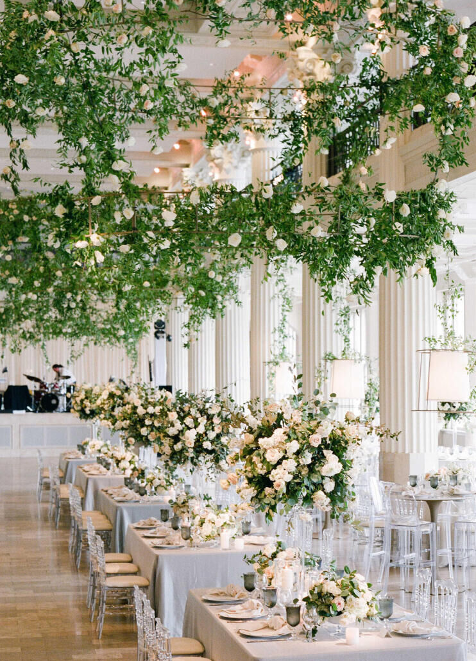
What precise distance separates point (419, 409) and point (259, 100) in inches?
153

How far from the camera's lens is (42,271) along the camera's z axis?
11.8 meters

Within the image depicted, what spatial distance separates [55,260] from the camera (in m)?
8.53

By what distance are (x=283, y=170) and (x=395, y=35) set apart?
119 cm

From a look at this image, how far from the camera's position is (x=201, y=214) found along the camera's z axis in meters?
6.56

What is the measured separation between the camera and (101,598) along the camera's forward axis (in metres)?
8.09

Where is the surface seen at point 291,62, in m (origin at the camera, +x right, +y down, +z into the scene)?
(0.72, -3.59, 12.73)

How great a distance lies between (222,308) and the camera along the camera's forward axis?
9618 millimetres

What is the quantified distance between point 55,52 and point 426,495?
18.5ft

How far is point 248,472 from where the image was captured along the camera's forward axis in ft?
17.2

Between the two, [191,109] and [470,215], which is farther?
[470,215]

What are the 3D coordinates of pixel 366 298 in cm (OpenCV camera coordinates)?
(82, -21, 609)

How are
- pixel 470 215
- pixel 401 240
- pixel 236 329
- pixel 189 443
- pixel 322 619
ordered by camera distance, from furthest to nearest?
pixel 236 329 > pixel 470 215 > pixel 189 443 > pixel 401 240 > pixel 322 619

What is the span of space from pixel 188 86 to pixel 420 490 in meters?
4.74

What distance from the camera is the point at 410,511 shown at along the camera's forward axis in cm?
913

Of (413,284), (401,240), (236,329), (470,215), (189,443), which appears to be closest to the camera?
(401,240)

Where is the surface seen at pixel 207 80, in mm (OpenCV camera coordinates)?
(-500, -4103, 15573)

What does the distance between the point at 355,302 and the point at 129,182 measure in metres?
12.0

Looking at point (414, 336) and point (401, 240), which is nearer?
point (401, 240)

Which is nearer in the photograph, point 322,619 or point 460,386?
point 322,619

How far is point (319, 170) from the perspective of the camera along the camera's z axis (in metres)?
13.2

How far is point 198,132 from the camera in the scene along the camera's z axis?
55.1 ft

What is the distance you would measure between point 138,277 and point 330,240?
247cm
